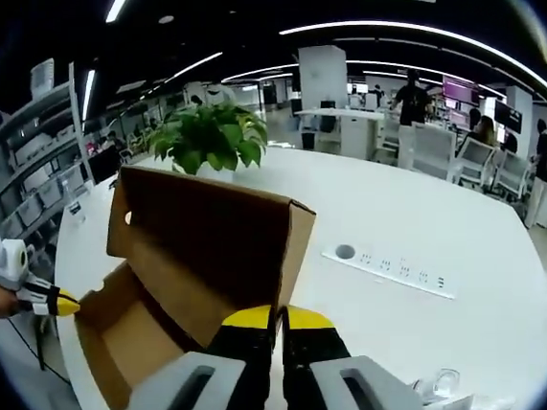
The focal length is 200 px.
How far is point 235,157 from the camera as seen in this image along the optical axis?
56.0 centimetres

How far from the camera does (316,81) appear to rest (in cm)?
452.8

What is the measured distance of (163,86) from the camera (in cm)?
465.0

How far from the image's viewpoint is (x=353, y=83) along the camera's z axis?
5.030 meters

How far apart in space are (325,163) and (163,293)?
77.0cm

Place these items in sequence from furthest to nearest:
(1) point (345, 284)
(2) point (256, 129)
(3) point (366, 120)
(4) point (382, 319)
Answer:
(3) point (366, 120), (2) point (256, 129), (1) point (345, 284), (4) point (382, 319)

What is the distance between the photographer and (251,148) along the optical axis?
1.791 ft

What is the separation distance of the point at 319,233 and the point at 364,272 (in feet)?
0.463

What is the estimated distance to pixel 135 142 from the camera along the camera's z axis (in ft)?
15.588

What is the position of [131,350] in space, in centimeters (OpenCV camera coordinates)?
(-23.2, 23.2, 20.3)

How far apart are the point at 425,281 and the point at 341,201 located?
0.322 m

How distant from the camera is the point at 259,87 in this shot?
5212 mm

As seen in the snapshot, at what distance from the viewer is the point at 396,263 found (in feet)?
1.082

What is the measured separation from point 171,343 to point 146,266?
0.417 ft

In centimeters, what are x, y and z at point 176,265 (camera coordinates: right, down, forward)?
(-11.3, 7.0, 20.9)

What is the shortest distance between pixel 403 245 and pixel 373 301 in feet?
0.550

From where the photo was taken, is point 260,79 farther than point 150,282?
Yes

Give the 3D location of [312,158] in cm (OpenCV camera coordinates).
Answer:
(17.6, -21.0, 88.7)

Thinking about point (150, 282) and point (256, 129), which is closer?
point (150, 282)

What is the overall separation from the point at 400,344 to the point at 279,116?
5602 mm

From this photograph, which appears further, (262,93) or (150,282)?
(262,93)

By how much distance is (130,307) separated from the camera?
0.898 ft

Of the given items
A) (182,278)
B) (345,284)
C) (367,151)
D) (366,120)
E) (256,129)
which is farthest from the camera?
(367,151)
